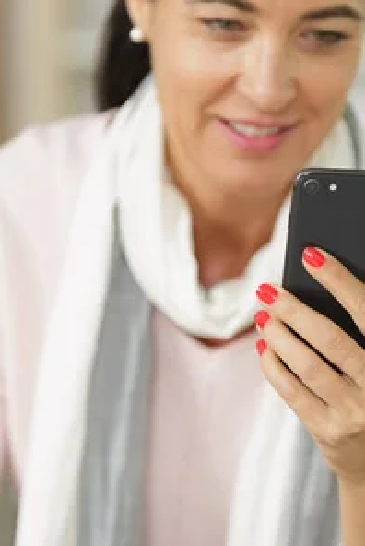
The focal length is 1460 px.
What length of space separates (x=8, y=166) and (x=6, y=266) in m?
0.08

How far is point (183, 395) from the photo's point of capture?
1.10m

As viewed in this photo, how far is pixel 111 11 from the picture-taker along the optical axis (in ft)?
3.99

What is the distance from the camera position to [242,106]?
1.00m

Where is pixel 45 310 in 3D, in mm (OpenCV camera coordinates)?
(-105, 29, 1125)

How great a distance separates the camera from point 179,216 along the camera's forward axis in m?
1.13

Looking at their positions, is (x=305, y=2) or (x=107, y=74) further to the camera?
(x=107, y=74)

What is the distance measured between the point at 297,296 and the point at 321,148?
12.4 inches

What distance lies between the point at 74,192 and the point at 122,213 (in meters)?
0.05

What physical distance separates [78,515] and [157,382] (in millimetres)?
118

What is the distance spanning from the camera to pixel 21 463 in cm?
112

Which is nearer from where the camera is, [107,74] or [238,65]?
[238,65]

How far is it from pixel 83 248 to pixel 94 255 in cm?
1

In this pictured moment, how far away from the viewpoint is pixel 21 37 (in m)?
3.70

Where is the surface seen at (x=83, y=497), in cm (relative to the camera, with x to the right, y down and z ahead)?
(-7, 16, 107)

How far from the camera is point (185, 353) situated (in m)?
1.11

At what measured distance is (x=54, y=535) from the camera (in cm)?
106

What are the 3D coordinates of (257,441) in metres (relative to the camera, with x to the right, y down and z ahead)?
(0.05, 0.12, 1.06)

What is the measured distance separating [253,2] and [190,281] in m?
0.22

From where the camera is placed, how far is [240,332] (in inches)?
43.5
